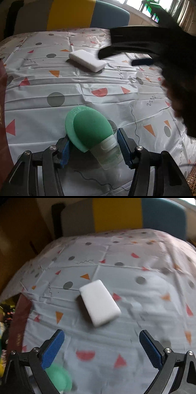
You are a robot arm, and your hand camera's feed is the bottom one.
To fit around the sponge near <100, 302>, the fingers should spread 57 mm.
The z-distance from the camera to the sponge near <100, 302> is 186 mm.
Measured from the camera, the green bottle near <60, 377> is 128 mm away.
